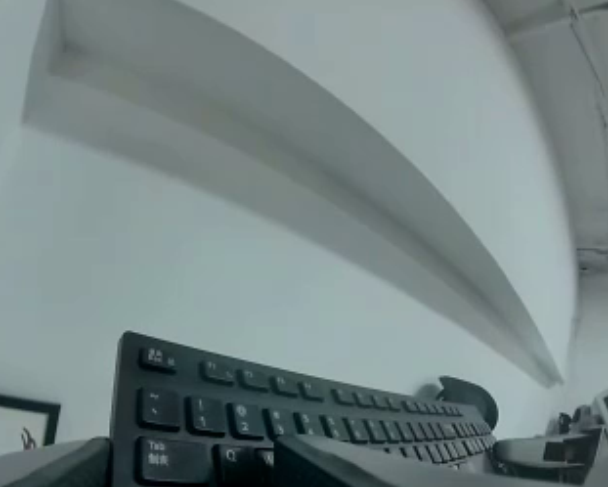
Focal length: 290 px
I need to know if the surface at (100, 145) is closer than 60 cm to the camera. True or false? -> true
Does the gap between the lens and the surface at (47, 178) exceed 20 cm? True or false? -> true
how far away is the surface at (26, 380) from the camera in this shot
Reply in plain English. -> About 24.4 cm.
Which object has the greater depth, the surface at (198, 394) or the surface at (100, 98)? Reply in plain English. -> Probably the surface at (100, 98).
How much distance separates the camera from the surface at (391, 261)? Reply in plain English. -> Close to 80.9 cm.
Please report the distance between the lens and the surface at (370, 245). Reply in plain English. -> Maybe 77.1 cm.
What is the distance between the surface at (370, 245) and the surface at (100, 98), measured point to point? Reply in plain English. -> roughly 66.5 cm
